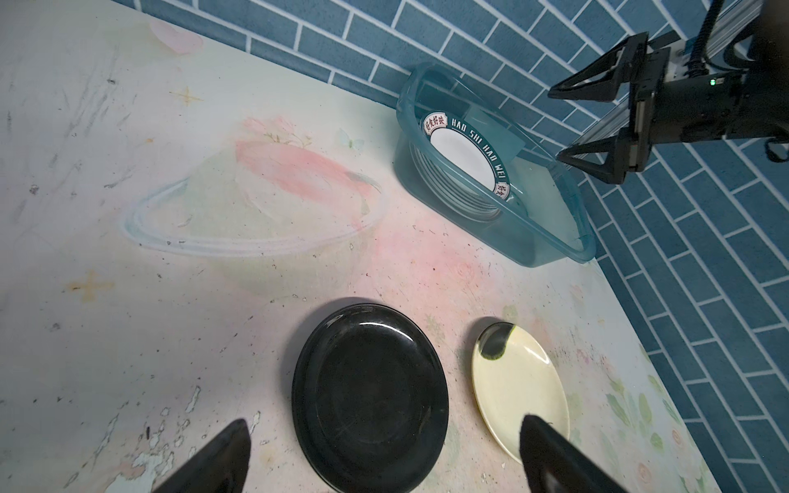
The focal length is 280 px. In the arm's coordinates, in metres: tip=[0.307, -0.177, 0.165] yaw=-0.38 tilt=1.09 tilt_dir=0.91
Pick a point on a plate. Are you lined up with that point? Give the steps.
Plate: at (519, 389)
Where the gripper would land, going straight down: (284, 444)
Gap right in the image ≈ 0.272 m
Gap up in the image ≈ 0.055 m
Image right, in the arm's axes = (cos(yaw), sin(yaw)) = (cos(-0.38), sin(-0.38)) = (0.929, -0.371)
Image up, in the arm's axes = (-sin(yaw), cos(yaw)) = (0.371, 0.929)
Move = gap right × image right + gap up × image up = 0.272 × (0.929, -0.371) + 0.055 × (0.371, 0.929) = (0.273, -0.050) m
Goal = tip + move = (0.307, -0.177) + (0.273, -0.050) = (0.580, -0.227) m
Distance to move = √(0.273² + (-0.050)²) = 0.278 m
Lined up (within 0.02 m)? 0.278 ≥ 0.02, so no
